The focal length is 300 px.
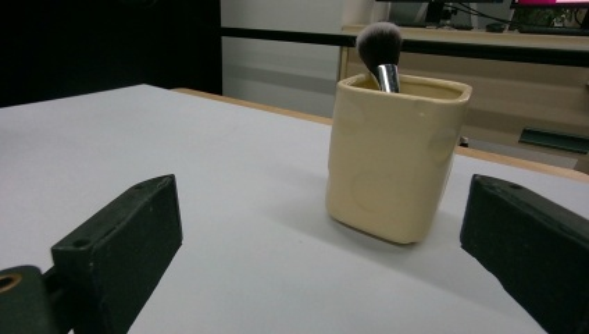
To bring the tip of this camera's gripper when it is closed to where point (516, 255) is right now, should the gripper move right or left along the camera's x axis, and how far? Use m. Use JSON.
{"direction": "right", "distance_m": 0.039}

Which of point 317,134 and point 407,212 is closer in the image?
point 407,212

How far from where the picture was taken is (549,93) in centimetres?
108.5

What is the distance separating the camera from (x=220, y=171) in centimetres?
31.7

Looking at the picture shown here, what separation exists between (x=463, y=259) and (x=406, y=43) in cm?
97.4

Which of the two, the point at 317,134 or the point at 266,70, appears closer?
the point at 317,134

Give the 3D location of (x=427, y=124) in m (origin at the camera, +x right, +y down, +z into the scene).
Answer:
(0.077, -0.024, 0.173)

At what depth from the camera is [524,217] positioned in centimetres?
6.1

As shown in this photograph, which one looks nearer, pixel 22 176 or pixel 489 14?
pixel 22 176

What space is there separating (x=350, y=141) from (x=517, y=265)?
0.143 meters

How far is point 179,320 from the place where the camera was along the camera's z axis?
0.160 meters

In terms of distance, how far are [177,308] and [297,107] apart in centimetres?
158.8

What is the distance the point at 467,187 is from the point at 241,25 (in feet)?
5.484

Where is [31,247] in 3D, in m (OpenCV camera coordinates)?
(-0.179, 0.055, 0.205)

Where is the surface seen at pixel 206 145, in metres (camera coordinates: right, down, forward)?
(-0.110, -0.027, 0.380)

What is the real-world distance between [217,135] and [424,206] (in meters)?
0.295

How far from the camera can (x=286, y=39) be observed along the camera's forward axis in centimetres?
124.7

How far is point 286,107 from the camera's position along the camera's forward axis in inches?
68.47

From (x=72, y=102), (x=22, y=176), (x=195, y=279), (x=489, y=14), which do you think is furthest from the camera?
(x=489, y=14)

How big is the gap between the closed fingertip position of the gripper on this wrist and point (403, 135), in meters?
0.093

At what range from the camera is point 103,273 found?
0.184ft

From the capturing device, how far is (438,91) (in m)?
0.232

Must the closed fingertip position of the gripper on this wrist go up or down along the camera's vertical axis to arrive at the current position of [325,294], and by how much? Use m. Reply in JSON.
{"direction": "down", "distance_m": 0.069}

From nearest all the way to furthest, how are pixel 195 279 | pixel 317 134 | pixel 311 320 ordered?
pixel 311 320, pixel 195 279, pixel 317 134

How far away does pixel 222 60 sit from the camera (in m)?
1.883

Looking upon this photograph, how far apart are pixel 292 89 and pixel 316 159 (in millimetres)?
1390

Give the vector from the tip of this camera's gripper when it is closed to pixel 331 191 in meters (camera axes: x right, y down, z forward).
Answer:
(0.020, 0.012, 0.120)
